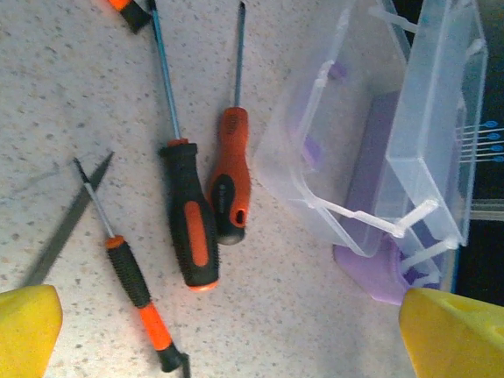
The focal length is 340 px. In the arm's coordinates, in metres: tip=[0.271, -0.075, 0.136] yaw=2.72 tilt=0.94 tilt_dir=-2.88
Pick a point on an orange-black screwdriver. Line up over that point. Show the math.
Orange-black screwdriver: at (120, 253)
Where the gripper would land: (61, 255)
Gap right in the image ≈ 0.029 m
Gap up in the image ≈ 0.000 m
Image right, in the arm's axes = (cos(yaw), sin(yaw)) = (cos(2.72), sin(2.72)) = (-0.912, 0.409)
Image up, in the arm's axes = (-sin(yaw), cos(yaw)) = (-0.409, -0.912)
Move = gap right × image right + gap up × image up = 0.029 × (-0.912, 0.409) + 0.000 × (-0.409, -0.912) = (-0.026, 0.012) m
Goal = tip + move = (0.271, -0.075) + (-0.026, 0.012) = (0.245, -0.063) m
Distance to move = √((-0.026)² + 0.012²) = 0.029 m
Lined up before the move (within 0.02 m)? 0.029 ≥ 0.02, so no
